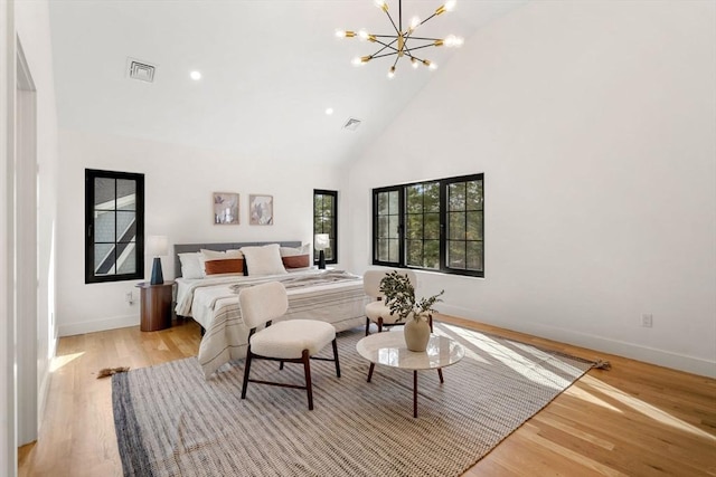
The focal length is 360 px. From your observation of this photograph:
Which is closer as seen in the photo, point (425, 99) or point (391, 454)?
point (391, 454)

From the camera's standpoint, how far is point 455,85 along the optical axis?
4.75 metres

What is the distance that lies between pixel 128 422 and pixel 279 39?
142 inches

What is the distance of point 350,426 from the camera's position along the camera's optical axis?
222 cm

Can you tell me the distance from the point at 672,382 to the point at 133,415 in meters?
4.03

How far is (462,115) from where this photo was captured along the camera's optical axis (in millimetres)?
4688

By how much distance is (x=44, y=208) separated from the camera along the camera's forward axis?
2781 millimetres

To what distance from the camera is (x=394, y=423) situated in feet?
7.39

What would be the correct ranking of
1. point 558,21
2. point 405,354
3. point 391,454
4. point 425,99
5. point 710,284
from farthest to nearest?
point 425,99 > point 558,21 > point 710,284 > point 405,354 > point 391,454

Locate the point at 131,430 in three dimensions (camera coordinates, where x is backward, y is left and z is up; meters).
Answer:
(-2.17, 1.38, -1.17)

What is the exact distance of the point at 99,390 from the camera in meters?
2.72

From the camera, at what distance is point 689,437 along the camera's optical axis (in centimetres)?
211

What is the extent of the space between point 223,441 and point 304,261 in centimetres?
337

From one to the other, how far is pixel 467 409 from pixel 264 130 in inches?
167

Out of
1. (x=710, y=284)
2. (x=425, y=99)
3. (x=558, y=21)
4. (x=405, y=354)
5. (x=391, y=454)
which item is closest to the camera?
(x=391, y=454)

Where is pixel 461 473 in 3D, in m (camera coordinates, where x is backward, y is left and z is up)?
(-1.81, -0.52, -1.19)

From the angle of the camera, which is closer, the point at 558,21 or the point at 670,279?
the point at 670,279

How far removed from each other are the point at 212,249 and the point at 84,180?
1626 mm

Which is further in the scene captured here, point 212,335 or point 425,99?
point 425,99

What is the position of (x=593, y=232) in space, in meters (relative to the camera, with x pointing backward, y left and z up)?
(-3.57, -2.36, 0.06)

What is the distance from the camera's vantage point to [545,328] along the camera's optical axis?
3.93 m

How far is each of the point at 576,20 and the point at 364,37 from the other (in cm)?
244

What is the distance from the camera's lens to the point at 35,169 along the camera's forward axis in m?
2.11
